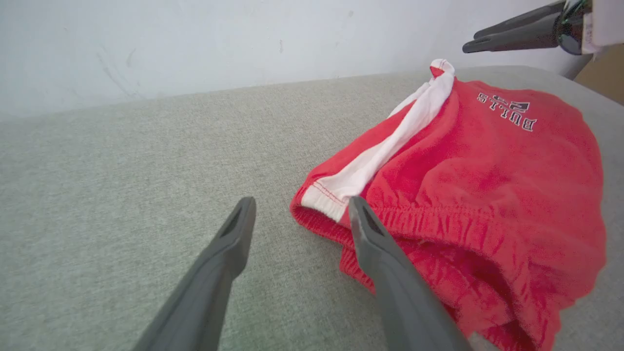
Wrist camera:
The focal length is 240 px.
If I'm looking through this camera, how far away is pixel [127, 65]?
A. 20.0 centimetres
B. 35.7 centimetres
B.

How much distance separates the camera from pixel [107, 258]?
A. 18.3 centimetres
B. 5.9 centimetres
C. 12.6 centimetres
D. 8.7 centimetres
C.

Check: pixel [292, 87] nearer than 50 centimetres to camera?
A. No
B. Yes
B.

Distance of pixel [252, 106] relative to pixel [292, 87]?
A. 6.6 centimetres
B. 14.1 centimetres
A.

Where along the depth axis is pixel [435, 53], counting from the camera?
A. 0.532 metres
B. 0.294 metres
A.

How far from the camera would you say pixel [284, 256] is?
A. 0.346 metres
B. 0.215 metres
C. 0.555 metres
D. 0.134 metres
D.

